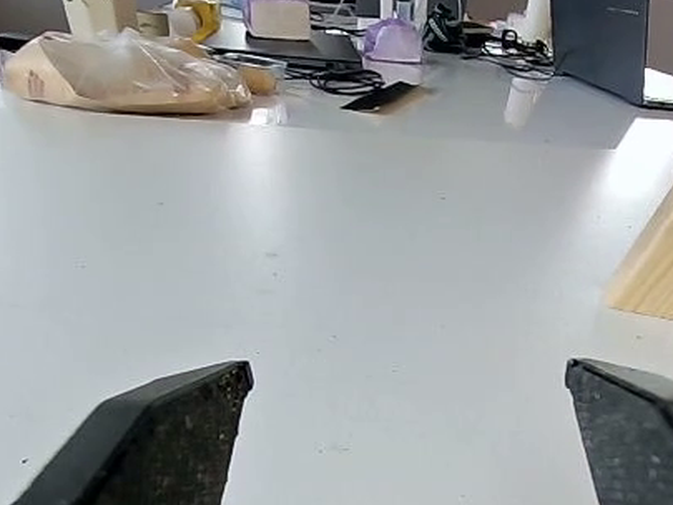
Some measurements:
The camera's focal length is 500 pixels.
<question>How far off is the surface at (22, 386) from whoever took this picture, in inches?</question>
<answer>about 7.5 inches</answer>
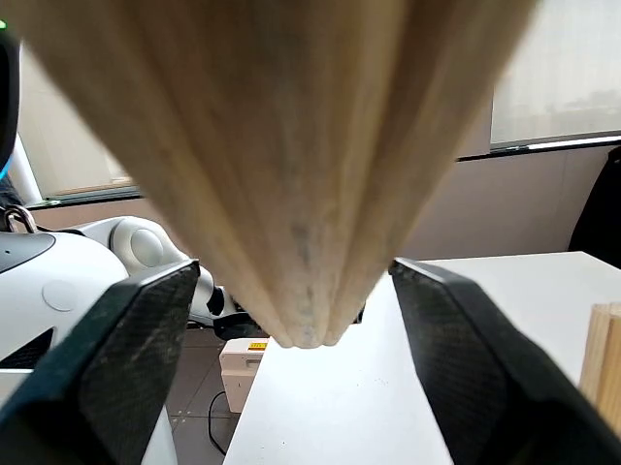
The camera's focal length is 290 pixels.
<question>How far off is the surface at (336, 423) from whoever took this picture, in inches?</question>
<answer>about 15.3 inches</answer>
